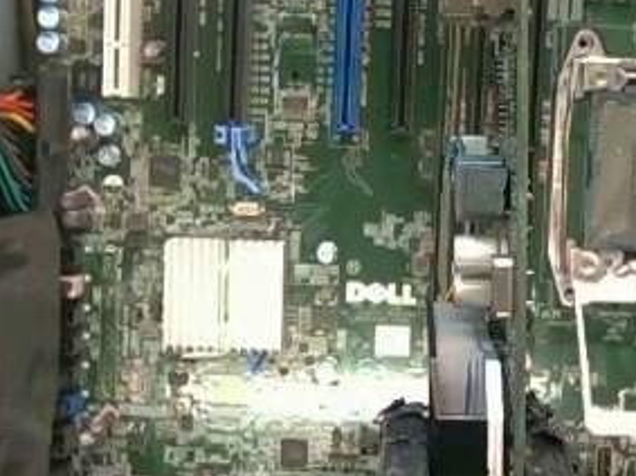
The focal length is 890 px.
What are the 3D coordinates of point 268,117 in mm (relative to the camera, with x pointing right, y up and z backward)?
(-18, 45, -331)

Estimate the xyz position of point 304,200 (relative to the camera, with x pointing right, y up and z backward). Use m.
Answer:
(-0.004, 0.014, -0.334)

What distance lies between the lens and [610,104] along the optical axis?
1.033 ft

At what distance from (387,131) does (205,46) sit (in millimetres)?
74

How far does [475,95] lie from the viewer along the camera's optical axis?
0.319 metres

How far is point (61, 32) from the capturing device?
33.1 centimetres

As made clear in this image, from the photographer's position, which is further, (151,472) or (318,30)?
(151,472)

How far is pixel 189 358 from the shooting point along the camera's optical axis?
13.65 inches

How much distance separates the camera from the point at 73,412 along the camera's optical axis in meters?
0.353

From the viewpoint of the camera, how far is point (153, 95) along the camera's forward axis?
0.334 meters

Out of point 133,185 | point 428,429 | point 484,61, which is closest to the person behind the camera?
point 428,429

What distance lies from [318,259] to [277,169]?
0.037m

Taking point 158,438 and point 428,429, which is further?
point 158,438

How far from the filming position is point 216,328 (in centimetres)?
34.0

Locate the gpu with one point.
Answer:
(473, 293)

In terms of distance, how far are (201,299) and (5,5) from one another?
0.417 ft

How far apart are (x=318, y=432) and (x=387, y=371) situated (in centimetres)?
3.6

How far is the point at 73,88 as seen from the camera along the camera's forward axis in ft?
1.096
